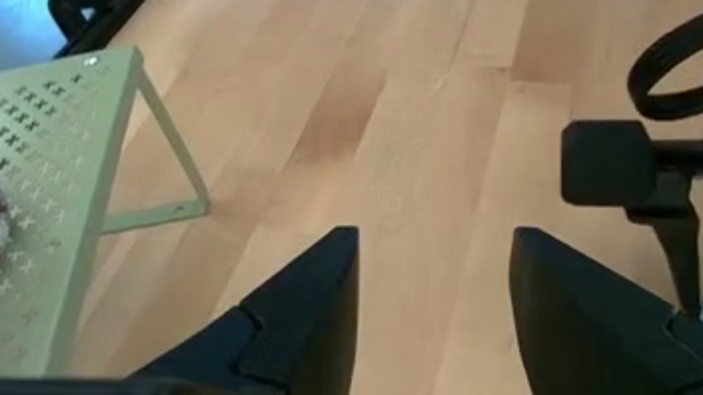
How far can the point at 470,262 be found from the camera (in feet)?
1.297

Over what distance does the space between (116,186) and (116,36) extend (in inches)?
8.28

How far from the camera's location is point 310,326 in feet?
0.231

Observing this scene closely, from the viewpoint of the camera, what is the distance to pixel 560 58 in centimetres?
49.0

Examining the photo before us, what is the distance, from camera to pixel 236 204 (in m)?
0.462

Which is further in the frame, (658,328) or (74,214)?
(74,214)

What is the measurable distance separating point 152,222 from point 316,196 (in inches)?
4.68

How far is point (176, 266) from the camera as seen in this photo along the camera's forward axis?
0.438m

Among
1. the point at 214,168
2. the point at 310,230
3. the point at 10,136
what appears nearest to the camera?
the point at 10,136

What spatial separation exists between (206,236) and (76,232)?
16.8cm

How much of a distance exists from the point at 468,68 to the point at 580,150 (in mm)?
223

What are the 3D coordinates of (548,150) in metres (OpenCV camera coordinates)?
(0.134, -0.032, 0.436)

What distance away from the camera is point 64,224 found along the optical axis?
28.7cm

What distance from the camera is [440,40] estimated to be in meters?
0.533

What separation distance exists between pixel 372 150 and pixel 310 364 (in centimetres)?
40.6

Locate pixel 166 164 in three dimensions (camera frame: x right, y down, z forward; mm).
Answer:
(-142, -26, 502)

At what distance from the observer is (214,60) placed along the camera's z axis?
577mm

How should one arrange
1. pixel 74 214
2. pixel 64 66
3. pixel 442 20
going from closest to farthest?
pixel 74 214
pixel 64 66
pixel 442 20

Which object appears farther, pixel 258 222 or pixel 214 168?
pixel 214 168

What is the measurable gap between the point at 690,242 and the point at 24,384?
30.9 centimetres

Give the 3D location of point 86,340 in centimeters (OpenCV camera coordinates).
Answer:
(-16.5, 8.8, 41.6)

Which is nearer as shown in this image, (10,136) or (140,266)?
(10,136)

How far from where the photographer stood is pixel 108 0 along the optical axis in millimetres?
636
